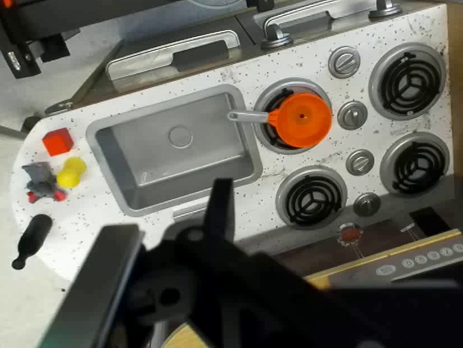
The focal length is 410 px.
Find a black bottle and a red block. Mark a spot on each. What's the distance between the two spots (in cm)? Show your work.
Black bottle: pixel (34, 236), depth ≈ 63.1 cm
Red block: pixel (56, 140), depth ≈ 60.5 cm
Offset in the image plane ≈ 15.4 cm
Depth offset = 63.1 - 60.5 = 2.6 cm
Total distance = sqrt(offset in the image plane^2 + depth offset^2) = sqrt(15.4^2 + 2.6^2) = 15.6 cm
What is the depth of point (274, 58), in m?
0.63
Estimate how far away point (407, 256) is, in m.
0.52
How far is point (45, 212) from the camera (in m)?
0.67
